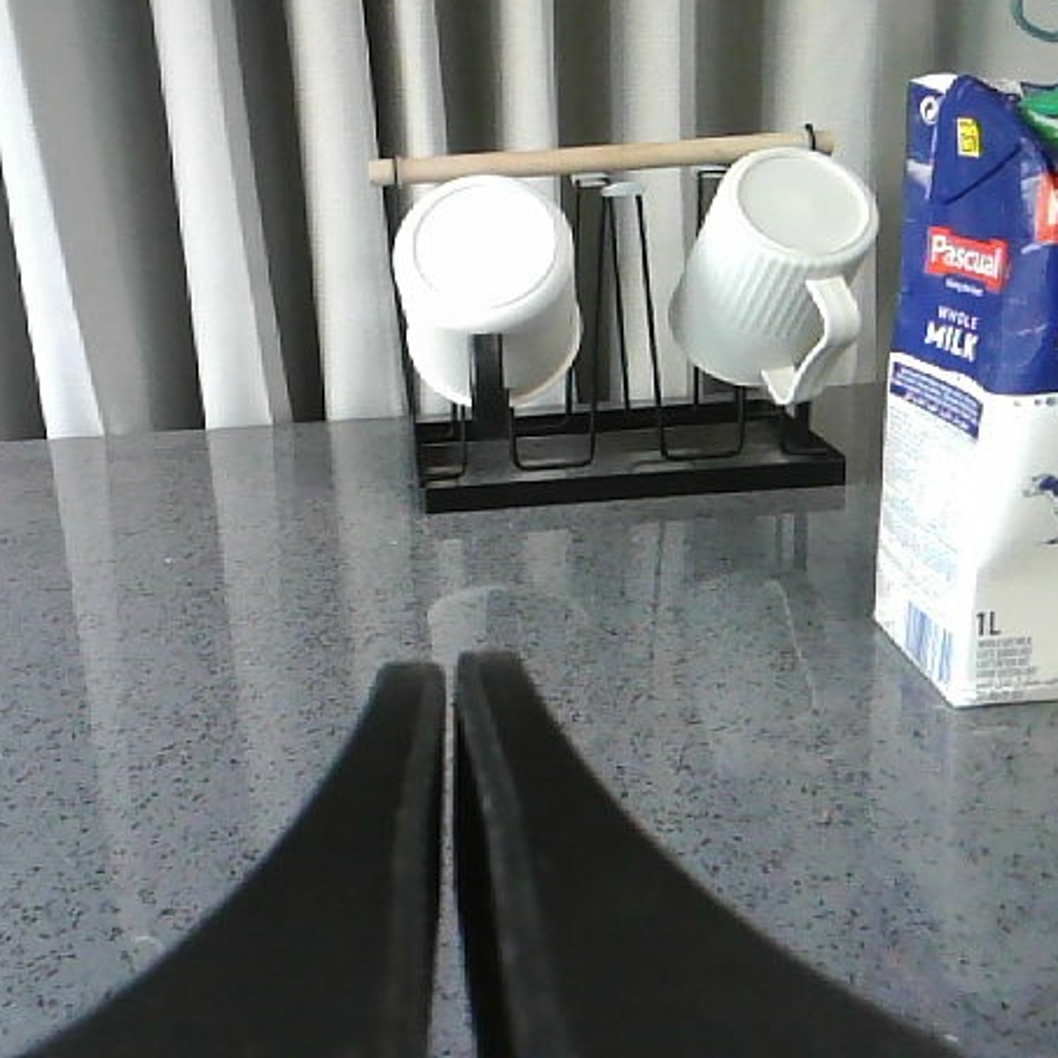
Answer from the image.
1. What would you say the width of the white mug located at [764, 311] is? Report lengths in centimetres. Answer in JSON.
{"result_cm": 8.0}
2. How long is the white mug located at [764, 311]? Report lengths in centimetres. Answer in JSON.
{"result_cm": 11.9}
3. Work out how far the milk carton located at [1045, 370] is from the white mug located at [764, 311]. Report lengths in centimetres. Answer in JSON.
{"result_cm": 21.1}
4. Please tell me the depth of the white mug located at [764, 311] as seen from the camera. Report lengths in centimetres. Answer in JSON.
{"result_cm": 55.1}
